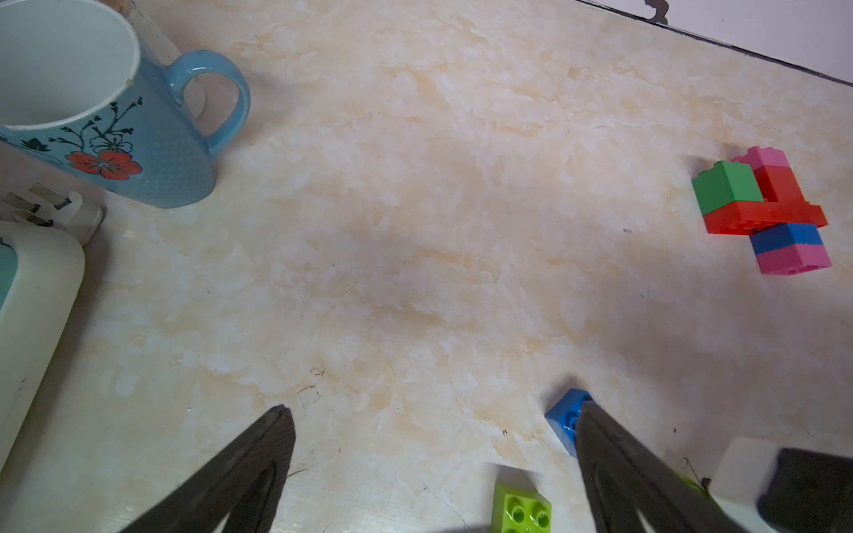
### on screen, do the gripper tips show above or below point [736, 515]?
Above

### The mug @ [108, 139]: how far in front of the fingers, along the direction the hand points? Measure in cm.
9.9

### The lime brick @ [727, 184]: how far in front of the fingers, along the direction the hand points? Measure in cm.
21.6

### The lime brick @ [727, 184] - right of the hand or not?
Yes

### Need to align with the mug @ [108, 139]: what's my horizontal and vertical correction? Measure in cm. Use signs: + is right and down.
(-16.5, -6.9)

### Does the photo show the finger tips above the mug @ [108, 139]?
No

